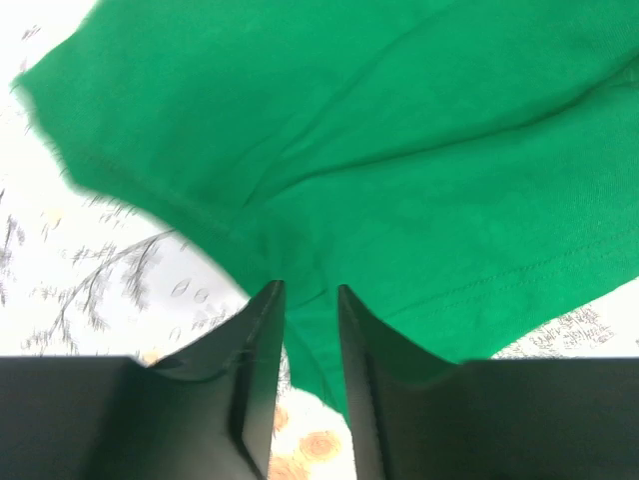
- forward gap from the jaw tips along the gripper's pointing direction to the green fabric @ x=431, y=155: 5.6 centimetres
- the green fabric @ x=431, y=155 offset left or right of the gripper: 5.3 centimetres right
